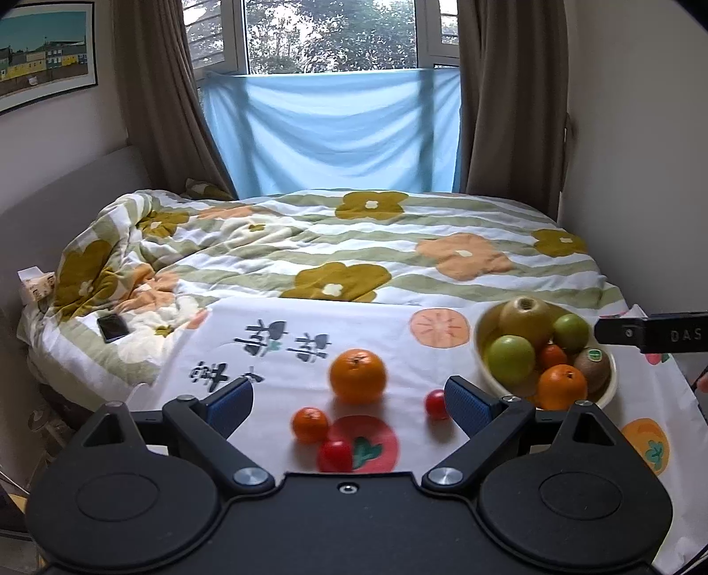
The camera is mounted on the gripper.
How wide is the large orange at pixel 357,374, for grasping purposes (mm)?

57 millimetres

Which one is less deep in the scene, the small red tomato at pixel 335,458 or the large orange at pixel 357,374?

the small red tomato

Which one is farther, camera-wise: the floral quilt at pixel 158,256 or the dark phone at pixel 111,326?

the floral quilt

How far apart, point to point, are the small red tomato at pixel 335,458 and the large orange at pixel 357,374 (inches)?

3.4 inches

